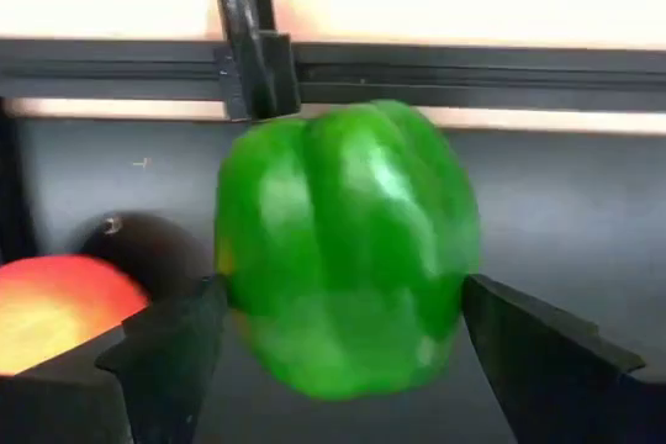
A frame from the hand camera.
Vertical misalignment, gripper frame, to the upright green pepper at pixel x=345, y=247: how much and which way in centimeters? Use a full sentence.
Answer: In the end effector frame, the vertical misalignment between the approach axis and the upright green pepper at pixel x=345, y=247 is 1.7cm up.
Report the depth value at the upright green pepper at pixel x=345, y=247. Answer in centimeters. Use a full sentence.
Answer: The estimated depth of the upright green pepper at pixel x=345, y=247 from the camera is 9.7cm.
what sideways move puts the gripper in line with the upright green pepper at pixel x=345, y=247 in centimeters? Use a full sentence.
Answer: The off-center distance of the upright green pepper at pixel x=345, y=247 from the gripper centerline is 0.2cm left.
